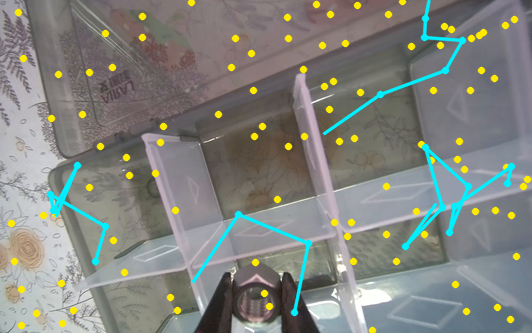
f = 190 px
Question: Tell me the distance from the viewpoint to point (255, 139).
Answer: 13.6 centimetres

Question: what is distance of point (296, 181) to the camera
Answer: 13.5 centimetres

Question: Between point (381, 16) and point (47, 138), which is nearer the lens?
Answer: point (381, 16)

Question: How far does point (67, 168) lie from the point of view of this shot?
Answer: 10.4 centimetres

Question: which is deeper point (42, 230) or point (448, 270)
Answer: point (42, 230)

